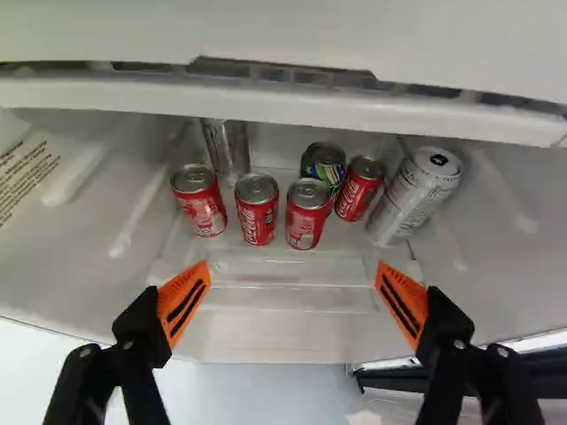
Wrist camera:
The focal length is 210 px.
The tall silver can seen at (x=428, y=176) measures 64 mm across.
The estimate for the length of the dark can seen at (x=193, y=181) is 108 mm.
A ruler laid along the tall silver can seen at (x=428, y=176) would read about 153 mm.
